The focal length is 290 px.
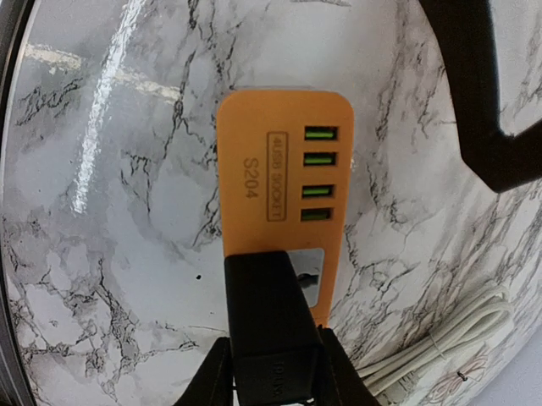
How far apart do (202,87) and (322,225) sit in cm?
7.5

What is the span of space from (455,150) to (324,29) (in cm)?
10.5

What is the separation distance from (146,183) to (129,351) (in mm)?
123

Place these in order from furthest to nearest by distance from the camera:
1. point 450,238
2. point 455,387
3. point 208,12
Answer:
point 455,387, point 450,238, point 208,12

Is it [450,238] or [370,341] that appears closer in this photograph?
[450,238]

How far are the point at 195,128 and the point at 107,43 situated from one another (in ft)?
0.180

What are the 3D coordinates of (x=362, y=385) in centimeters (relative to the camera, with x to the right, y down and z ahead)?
(2.5, 4.6, 6.1)

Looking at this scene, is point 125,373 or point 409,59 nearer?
point 409,59

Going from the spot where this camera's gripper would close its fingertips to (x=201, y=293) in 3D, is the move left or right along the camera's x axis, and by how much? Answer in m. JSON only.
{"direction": "left", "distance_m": 0.036}

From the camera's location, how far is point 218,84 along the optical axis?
11.5cm

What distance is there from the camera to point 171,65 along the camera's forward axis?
108 millimetres

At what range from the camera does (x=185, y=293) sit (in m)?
0.153

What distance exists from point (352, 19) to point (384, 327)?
20.6 cm

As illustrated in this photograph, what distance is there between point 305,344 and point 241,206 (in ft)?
0.179

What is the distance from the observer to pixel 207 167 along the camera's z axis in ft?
0.420

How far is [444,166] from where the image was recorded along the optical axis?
150mm

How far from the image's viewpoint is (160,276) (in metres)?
0.146

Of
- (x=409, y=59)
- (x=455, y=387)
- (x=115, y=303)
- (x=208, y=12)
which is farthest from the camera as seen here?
(x=455, y=387)

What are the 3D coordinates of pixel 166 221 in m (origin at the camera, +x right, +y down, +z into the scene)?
(-0.047, 0.010, 0.134)

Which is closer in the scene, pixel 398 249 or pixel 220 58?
pixel 220 58

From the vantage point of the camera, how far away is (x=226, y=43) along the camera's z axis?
10.8cm

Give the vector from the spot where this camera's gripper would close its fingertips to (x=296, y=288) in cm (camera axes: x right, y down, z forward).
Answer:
(1.0, -2.2, 0.4)

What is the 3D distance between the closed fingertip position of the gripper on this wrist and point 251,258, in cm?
3.6

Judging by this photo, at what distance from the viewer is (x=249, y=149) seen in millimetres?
101

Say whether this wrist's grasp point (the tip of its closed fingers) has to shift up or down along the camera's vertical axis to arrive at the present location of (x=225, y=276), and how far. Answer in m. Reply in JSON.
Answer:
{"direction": "up", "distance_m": 0.023}

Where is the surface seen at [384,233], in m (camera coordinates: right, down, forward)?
(0.070, 0.019, 0.160)

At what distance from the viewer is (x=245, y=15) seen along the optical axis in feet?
0.343
